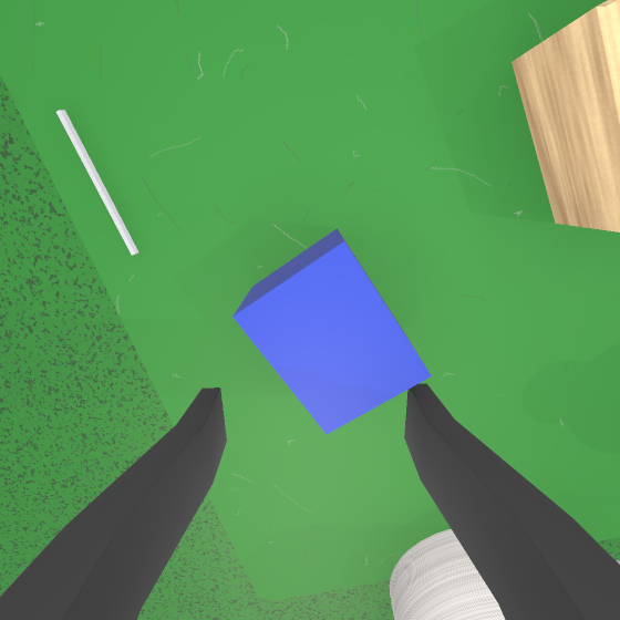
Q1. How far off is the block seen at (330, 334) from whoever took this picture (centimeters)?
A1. 11.2 cm.

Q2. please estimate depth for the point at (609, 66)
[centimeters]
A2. 8.6 cm.

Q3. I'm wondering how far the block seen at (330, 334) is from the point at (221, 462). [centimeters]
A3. 10.4 cm.

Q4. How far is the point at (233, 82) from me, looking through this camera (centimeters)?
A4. 12.2 cm.

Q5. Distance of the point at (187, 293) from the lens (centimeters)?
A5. 14.7 cm.

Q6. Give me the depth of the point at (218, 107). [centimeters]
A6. 12.4 cm.

